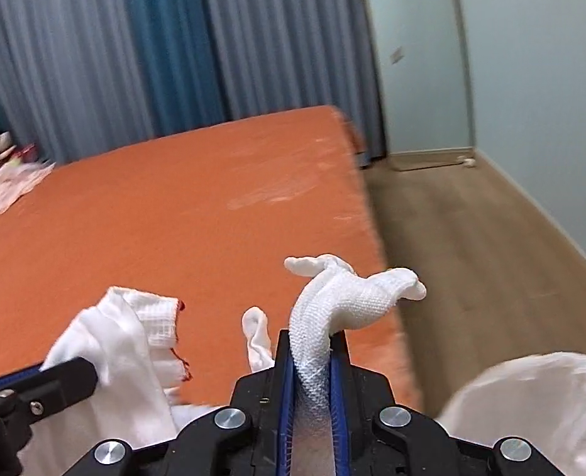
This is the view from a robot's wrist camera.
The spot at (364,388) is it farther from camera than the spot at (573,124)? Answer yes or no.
no
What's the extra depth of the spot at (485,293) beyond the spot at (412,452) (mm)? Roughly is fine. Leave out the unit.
1088
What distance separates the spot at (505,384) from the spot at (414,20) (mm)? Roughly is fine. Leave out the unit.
1975
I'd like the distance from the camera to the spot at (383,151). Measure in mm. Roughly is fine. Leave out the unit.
2125
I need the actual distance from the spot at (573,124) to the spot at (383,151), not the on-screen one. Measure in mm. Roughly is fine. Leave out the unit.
1189
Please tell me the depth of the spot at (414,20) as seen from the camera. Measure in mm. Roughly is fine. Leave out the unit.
1769
